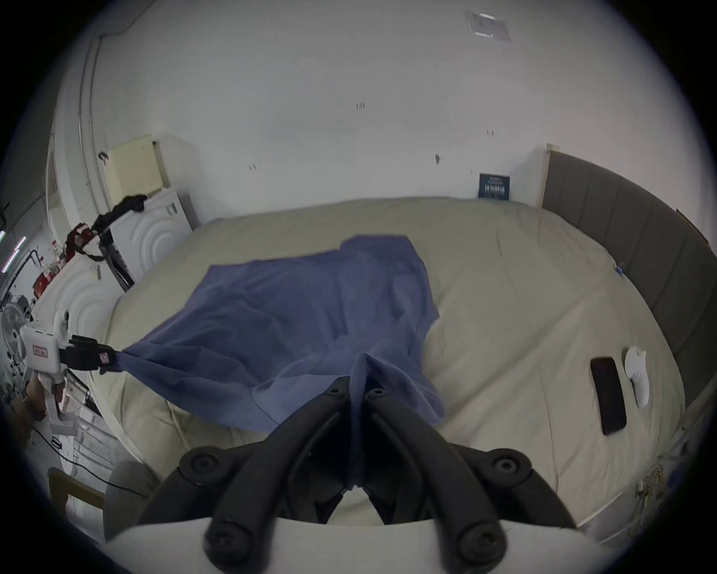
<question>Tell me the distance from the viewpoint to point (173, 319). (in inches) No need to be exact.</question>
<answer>16</answer>
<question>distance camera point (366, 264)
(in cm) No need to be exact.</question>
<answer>47</answer>
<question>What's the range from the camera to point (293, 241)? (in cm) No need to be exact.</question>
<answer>66</answer>
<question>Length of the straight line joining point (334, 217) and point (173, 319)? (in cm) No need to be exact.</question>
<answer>65</answer>
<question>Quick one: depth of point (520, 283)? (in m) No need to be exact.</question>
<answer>0.38</answer>
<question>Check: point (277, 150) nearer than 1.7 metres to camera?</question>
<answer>Yes.</answer>
